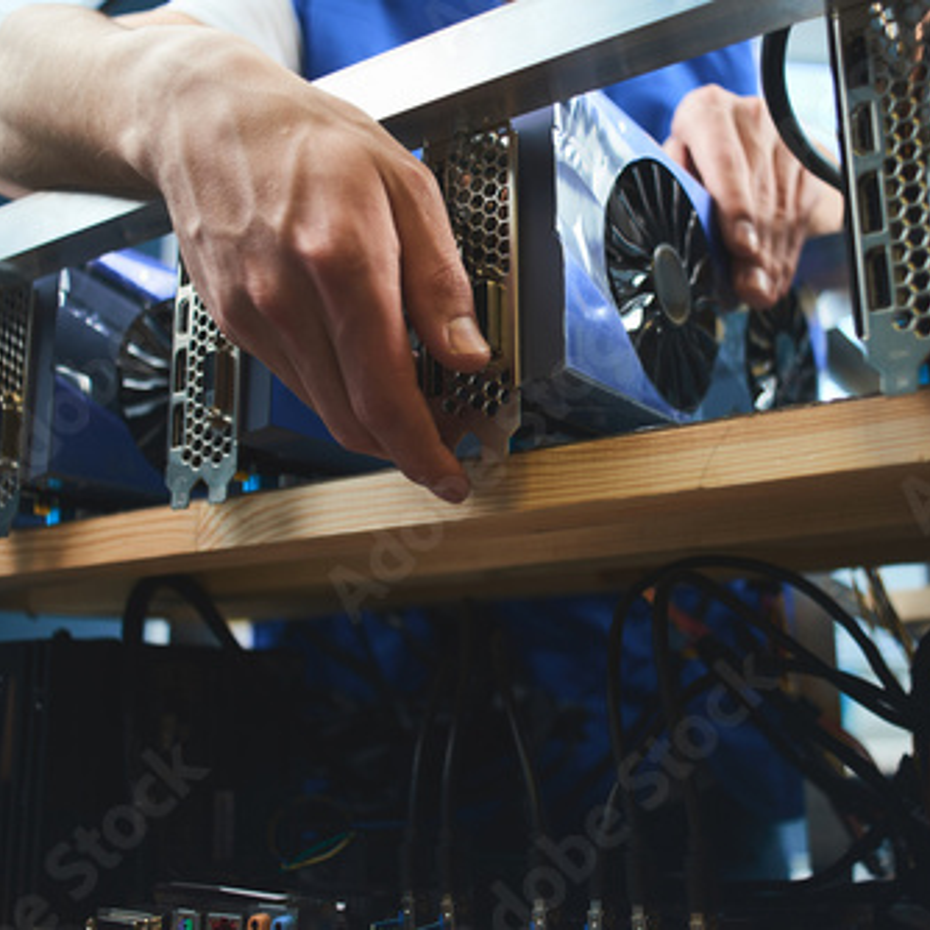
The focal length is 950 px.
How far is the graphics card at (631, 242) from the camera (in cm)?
51.8
